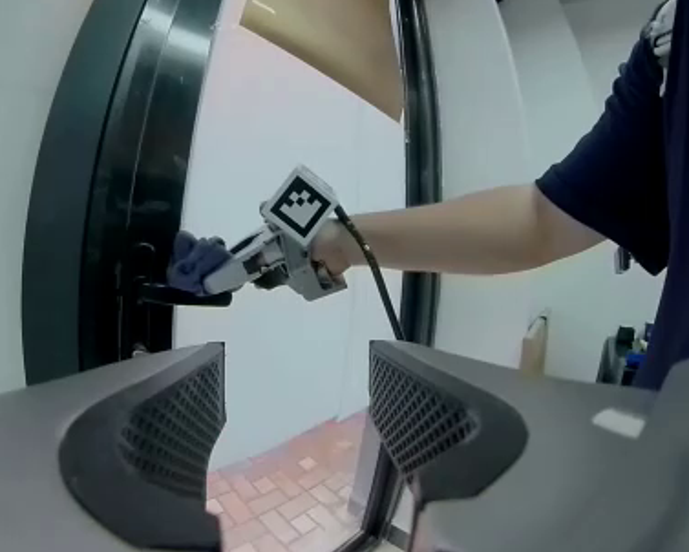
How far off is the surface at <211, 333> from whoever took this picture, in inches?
16.1 in
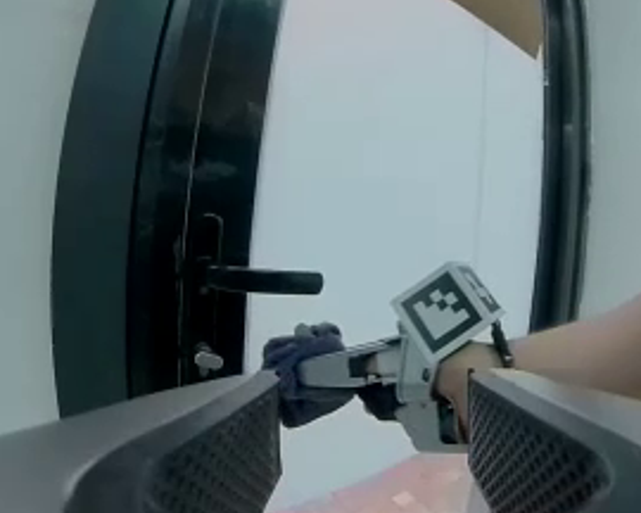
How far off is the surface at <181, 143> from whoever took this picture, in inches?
12.3 in
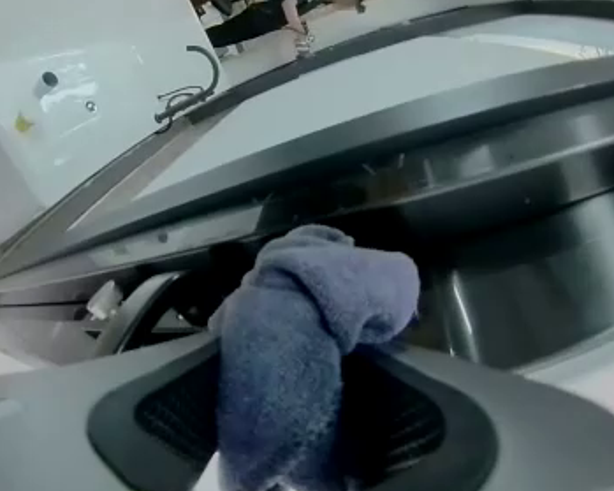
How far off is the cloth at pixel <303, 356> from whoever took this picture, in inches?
3.4 in
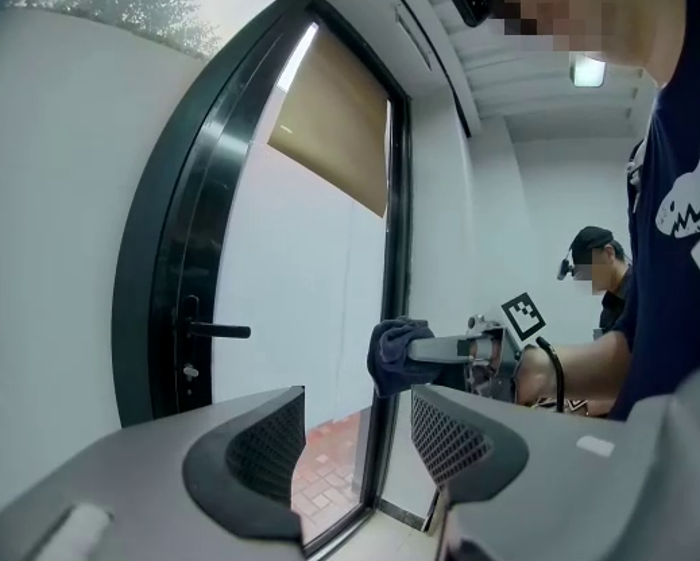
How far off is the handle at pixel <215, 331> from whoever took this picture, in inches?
13.4 in
